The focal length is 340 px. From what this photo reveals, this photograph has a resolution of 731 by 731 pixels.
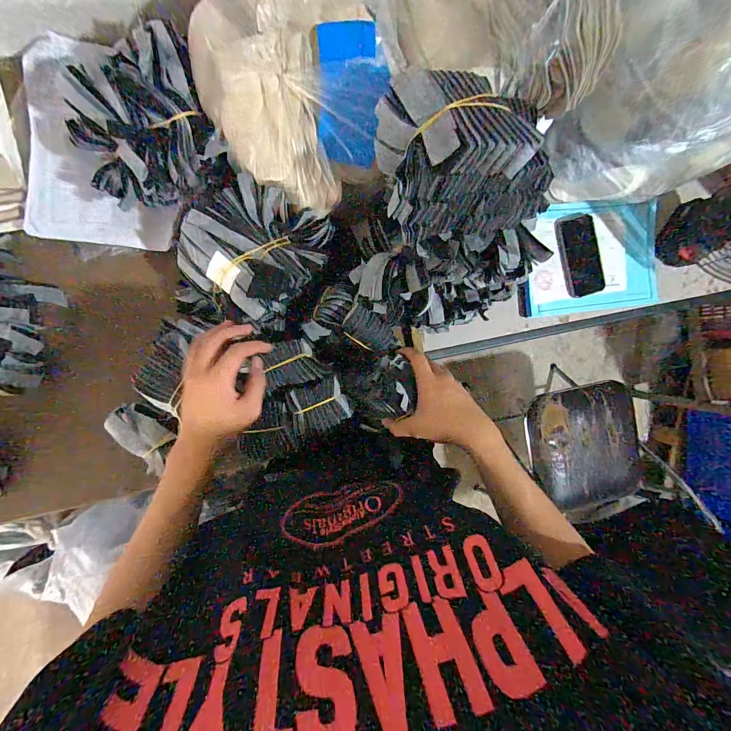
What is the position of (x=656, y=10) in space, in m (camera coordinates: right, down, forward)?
(0.394, -0.481, 0.461)

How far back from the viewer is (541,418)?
43.73 inches

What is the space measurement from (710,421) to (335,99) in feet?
6.069

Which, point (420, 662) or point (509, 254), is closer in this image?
point (420, 662)

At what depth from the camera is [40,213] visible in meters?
0.520

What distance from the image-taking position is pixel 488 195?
40.2cm

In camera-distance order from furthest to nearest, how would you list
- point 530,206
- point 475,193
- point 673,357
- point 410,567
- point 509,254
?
point 673,357
point 509,254
point 530,206
point 475,193
point 410,567

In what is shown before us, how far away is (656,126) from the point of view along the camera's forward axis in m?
0.493

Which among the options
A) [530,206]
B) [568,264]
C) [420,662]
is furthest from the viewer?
[568,264]

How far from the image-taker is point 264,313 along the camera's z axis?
18.25 inches

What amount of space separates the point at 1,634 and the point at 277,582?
6.926 ft

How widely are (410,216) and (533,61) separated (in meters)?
0.230

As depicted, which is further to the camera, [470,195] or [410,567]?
[470,195]

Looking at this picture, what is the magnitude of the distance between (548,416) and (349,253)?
92.3cm

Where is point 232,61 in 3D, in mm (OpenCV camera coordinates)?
(-163, -370, 415)

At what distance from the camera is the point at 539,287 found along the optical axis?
0.665m

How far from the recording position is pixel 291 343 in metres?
0.478

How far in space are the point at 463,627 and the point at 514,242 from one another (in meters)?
0.453

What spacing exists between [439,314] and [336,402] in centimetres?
20.5

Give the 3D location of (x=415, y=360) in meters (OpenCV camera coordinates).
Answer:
(0.068, -0.006, 0.465)

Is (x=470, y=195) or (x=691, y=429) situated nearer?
(x=470, y=195)

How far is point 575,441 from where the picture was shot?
1.099 metres

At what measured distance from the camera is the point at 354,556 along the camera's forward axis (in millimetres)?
284
